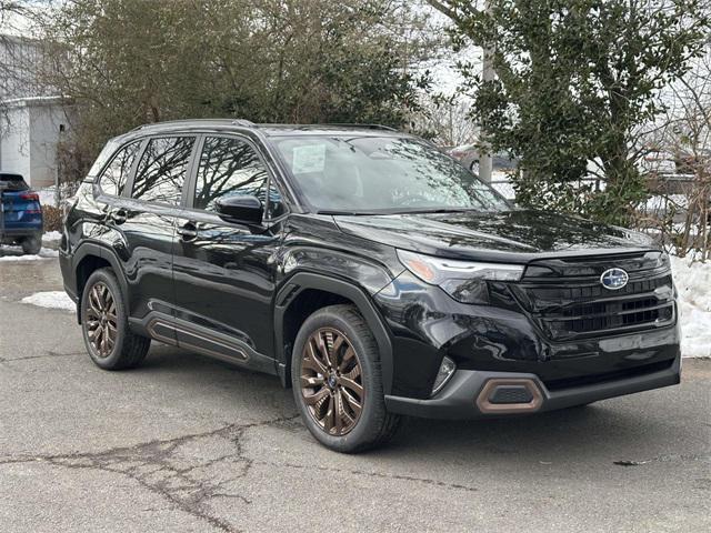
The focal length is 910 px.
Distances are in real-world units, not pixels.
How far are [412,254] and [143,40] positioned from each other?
391 inches

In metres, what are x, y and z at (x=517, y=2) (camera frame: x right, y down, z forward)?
(1.70, -2.78, 9.63)

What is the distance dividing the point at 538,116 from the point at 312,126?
3981 millimetres

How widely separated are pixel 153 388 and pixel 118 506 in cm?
237

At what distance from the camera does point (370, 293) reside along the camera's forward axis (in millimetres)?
4609

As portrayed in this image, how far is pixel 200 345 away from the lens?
5.95 m

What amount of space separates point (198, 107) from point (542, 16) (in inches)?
222

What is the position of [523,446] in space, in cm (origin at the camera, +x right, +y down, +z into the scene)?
(94, 101, 509)

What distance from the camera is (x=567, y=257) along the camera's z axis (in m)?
4.50

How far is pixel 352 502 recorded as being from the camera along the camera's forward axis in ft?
13.9

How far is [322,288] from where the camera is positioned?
4887 millimetres

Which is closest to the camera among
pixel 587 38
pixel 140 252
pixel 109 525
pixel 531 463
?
pixel 109 525

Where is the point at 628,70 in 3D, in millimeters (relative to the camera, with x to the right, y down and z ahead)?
(2811, -2021, 9414)

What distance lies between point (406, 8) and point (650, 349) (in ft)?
36.5

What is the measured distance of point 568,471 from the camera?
4680 mm

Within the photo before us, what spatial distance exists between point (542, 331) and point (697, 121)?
19.8 feet

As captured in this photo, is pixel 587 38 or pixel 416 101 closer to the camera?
pixel 587 38

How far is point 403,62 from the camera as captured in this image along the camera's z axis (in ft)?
44.2

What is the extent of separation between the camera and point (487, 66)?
10.9m

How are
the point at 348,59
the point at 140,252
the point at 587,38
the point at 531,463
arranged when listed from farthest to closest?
the point at 348,59
the point at 587,38
the point at 140,252
the point at 531,463

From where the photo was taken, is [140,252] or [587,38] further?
[587,38]

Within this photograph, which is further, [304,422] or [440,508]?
[304,422]

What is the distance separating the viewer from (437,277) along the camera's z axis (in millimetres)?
4418
